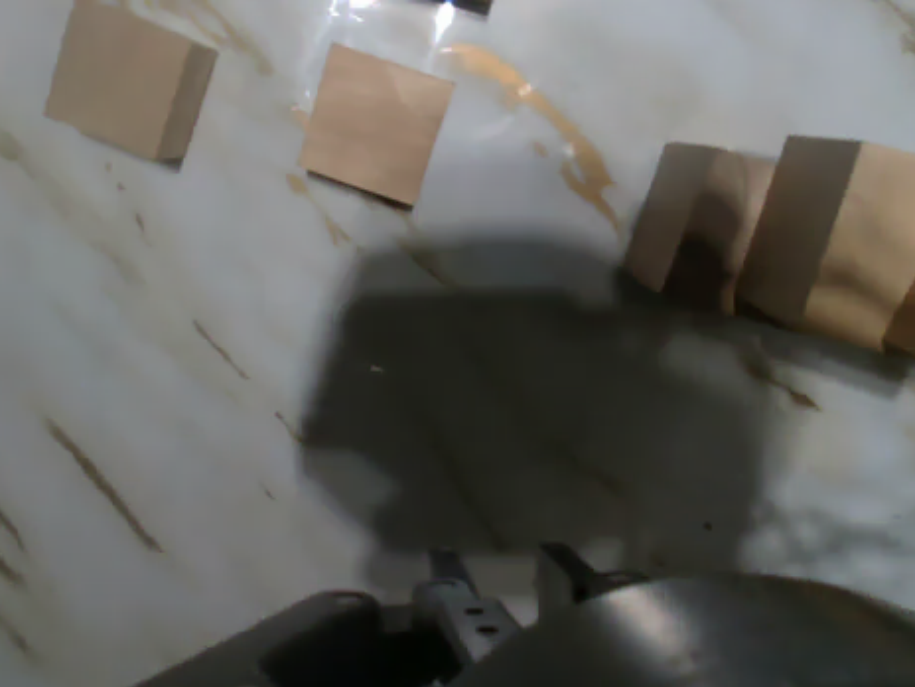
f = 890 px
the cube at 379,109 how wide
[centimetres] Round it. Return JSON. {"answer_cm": 5}
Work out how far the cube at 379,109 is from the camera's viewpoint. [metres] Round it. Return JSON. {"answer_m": 0.35}
